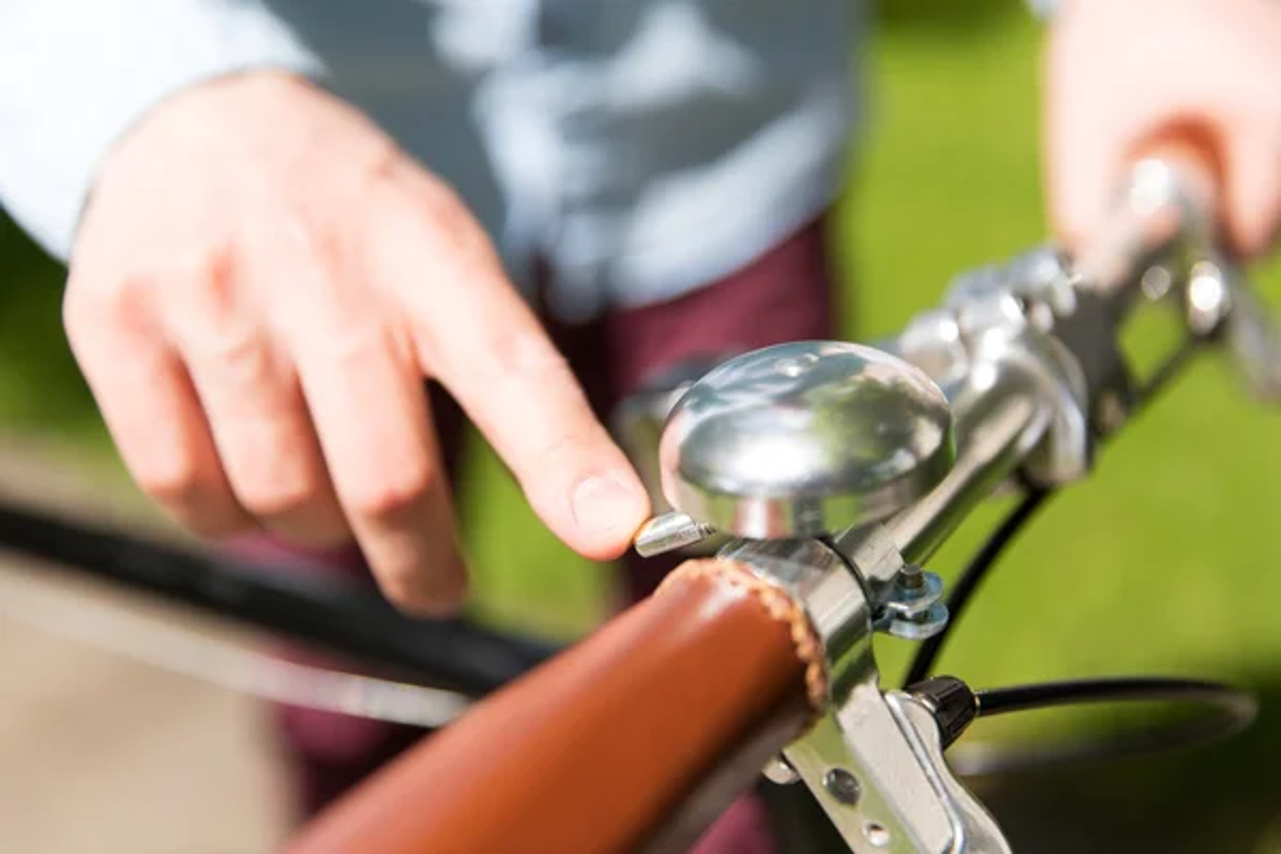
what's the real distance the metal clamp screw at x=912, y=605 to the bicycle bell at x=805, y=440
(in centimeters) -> Best guess: 4.5 cm.
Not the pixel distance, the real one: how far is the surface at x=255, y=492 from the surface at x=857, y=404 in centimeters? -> Estimated: 15.5 cm.
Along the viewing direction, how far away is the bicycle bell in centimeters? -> The bicycle bell sits about 41.6 cm away.
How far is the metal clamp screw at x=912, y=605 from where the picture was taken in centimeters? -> The metal clamp screw at x=912, y=605 sits about 43.7 cm away.
